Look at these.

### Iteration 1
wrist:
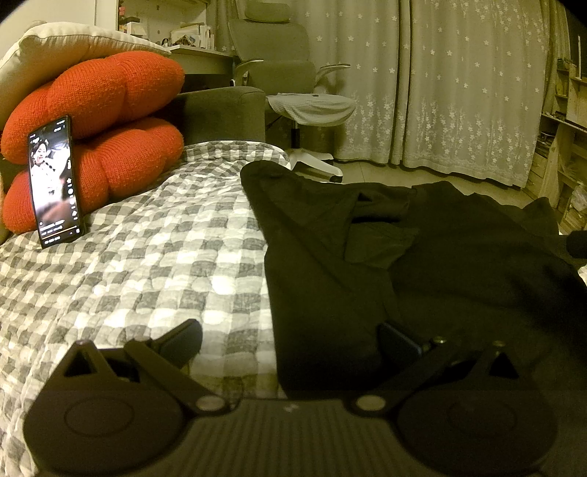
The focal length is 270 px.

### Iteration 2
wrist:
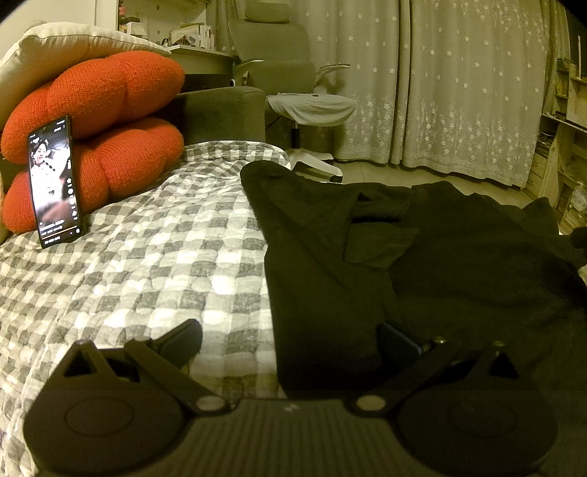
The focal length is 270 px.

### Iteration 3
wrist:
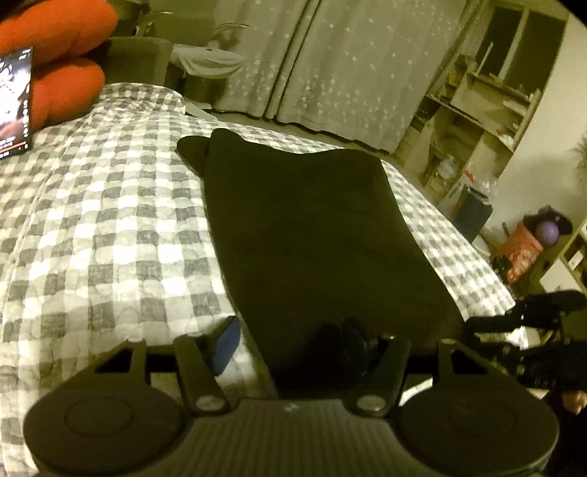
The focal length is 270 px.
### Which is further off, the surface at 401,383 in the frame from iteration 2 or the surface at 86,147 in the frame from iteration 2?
surface at 86,147 in the frame from iteration 2

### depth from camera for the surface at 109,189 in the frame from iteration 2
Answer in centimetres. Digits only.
30.4

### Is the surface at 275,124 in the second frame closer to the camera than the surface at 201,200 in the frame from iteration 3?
Nope.

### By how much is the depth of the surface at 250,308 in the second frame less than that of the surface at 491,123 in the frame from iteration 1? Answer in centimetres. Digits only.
112.8

